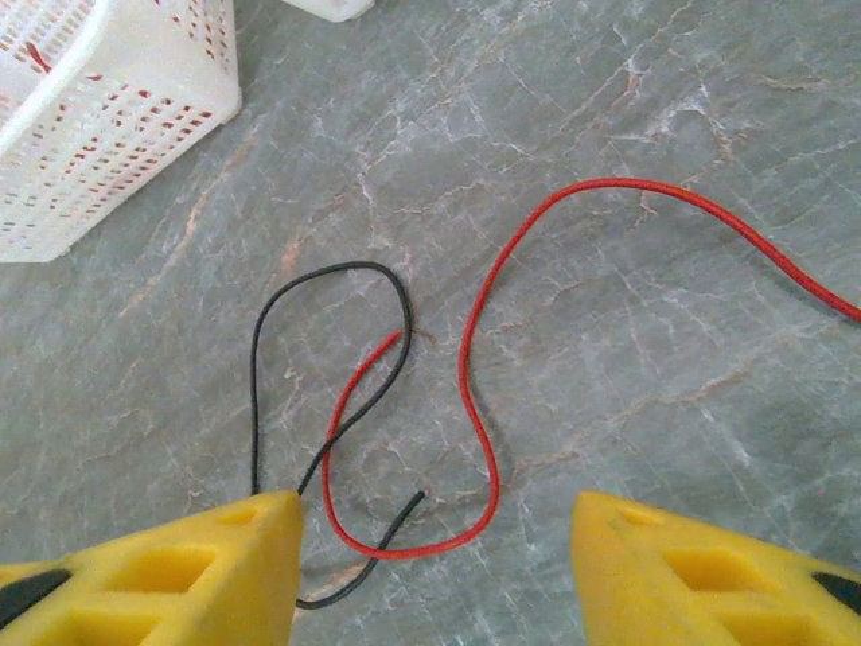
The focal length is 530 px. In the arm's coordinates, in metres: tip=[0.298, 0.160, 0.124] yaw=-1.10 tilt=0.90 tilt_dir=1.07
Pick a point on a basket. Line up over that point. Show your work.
Basket: pixel (115, 86)
Spot straight below the gripper: (619, 484)
Offset right in the image ≈ -0.230 m
Offset up in the image ≈ 0.206 m
Image right, in the arm's axes = (cos(yaw), sin(yaw)) = (cos(-1.10), sin(-1.10)) = (0.454, -0.891)
Image up, in the arm's axes = (-sin(yaw), cos(yaw)) = (0.891, 0.454)
Move = offset right × image right + offset up × image up = -0.230 × (0.454, -0.891) + 0.206 × (0.891, 0.454) = (0.079, 0.298) m
Goal = tip + move = (0.298, 0.160) + (0.079, 0.298) = (0.377, 0.458) m
Distance to move = √(0.079² + 0.298²) = 0.308 m
Lined up before the move (within 0.02 m)? 0.308 ≥ 0.02, so no
